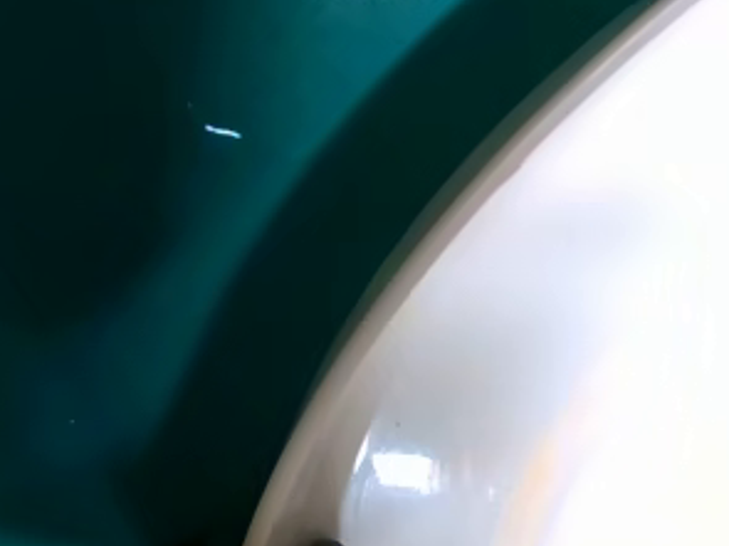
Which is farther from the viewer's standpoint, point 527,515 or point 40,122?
point 527,515

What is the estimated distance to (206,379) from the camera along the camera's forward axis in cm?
8.0

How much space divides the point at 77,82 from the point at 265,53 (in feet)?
0.055

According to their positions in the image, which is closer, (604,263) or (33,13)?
(33,13)

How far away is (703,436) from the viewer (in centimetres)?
9.8

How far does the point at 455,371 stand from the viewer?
0.085 meters

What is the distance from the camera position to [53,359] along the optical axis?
77mm

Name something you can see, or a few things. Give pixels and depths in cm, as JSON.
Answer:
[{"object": "plate", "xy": [698, 342], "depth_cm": 9.3}]

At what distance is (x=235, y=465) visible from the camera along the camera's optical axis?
0.083 m

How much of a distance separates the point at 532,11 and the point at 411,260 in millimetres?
25

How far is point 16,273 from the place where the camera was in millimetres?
73

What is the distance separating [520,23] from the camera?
0.247 feet

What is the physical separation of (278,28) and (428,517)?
55 mm

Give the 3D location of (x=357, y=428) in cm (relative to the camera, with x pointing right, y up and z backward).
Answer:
(-0.1, -1.6, -8.4)

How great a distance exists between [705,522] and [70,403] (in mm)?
77

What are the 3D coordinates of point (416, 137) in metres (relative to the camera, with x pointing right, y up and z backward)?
(0.005, 0.013, -0.077)

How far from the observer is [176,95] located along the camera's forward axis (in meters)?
0.071
